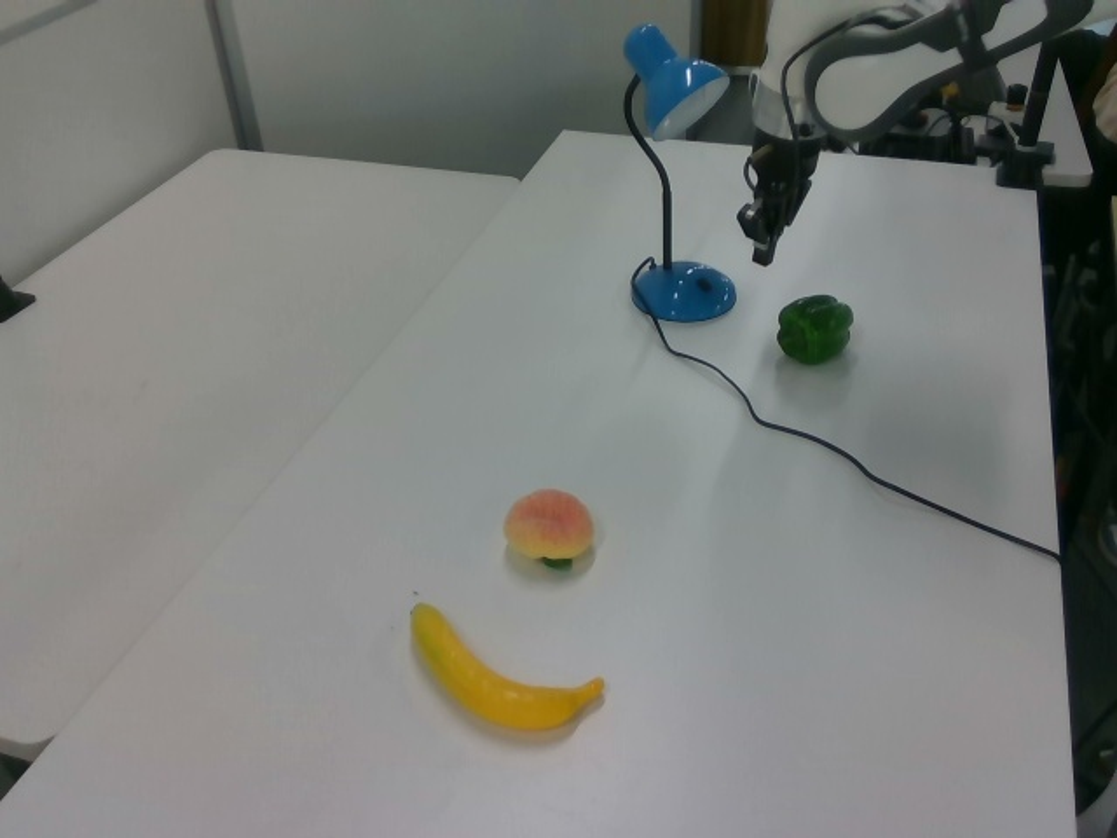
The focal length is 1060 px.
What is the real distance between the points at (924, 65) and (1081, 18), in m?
0.127
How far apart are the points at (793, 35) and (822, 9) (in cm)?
3.8
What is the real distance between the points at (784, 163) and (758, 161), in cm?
3.2
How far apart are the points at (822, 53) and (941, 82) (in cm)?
11.4
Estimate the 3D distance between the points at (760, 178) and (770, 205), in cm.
3.4
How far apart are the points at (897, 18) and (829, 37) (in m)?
0.070
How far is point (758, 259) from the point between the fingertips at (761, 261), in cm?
1.8
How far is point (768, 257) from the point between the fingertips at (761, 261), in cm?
1.9
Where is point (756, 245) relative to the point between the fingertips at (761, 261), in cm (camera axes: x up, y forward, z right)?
1.5, -2.5, -1.1
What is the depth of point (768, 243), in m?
1.265
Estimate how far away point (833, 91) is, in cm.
98.9
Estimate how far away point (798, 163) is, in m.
1.164
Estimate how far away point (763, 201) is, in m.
1.197
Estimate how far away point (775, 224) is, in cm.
123.3
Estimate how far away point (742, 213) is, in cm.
120.1
